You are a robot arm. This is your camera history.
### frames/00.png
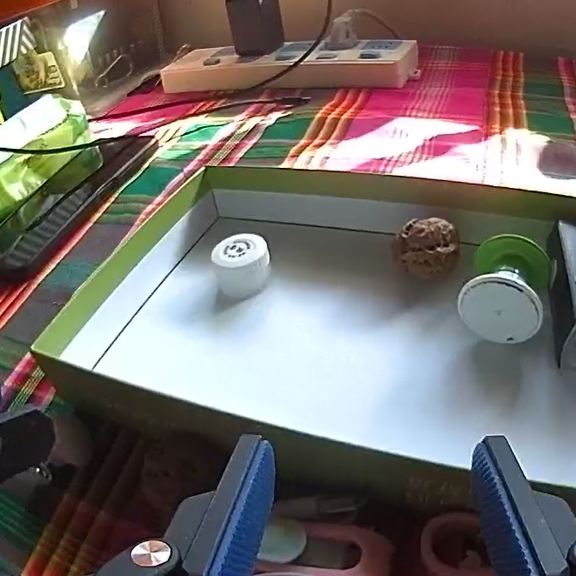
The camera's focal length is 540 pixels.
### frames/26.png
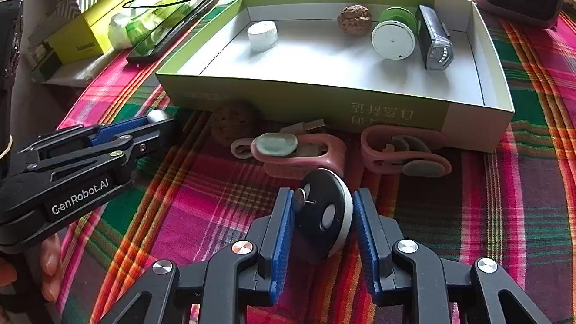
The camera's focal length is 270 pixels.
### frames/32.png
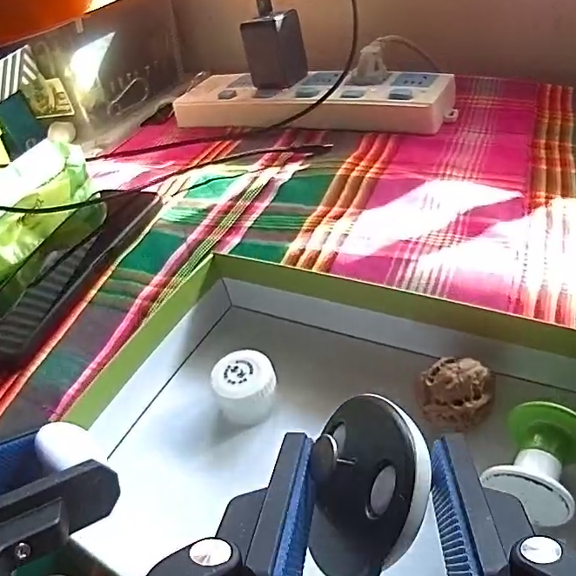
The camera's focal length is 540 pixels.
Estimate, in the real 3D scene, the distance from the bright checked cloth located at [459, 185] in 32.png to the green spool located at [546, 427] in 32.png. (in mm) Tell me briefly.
It comes to 195 millimeters.

